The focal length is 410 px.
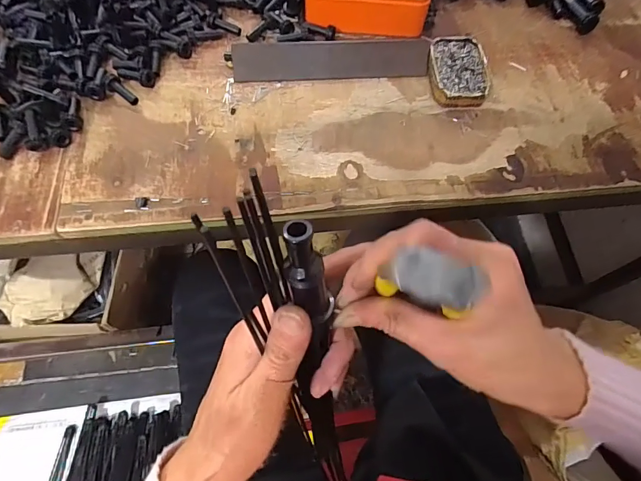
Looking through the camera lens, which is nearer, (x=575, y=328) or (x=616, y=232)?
(x=575, y=328)

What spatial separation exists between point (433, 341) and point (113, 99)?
411 mm

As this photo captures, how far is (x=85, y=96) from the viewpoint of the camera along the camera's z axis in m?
0.43

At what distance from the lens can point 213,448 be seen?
0.21m

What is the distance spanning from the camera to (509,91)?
451 millimetres

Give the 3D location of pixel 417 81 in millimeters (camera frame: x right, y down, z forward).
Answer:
(111, -181, 455)

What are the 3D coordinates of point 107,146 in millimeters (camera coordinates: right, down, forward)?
(-211, -94, 420)

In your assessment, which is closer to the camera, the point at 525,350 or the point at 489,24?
the point at 525,350

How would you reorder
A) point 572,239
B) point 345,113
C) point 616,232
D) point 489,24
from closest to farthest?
point 345,113 → point 489,24 → point 616,232 → point 572,239

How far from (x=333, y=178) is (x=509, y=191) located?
180mm

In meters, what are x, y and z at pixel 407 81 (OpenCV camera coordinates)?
(0.099, -0.180, 0.455)

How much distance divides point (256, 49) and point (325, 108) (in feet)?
0.32

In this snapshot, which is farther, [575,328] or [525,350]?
[575,328]

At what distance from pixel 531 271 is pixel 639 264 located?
34.0cm

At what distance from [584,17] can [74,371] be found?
3.922 feet

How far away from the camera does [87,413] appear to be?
0.97 meters

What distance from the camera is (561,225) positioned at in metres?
0.94

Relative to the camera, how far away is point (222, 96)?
1.463ft

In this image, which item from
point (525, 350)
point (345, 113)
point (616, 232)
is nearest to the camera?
point (525, 350)

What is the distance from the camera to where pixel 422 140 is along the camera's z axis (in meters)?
0.43

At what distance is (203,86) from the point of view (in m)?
0.45

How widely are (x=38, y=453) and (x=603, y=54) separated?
4.199 feet

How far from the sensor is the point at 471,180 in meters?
0.41
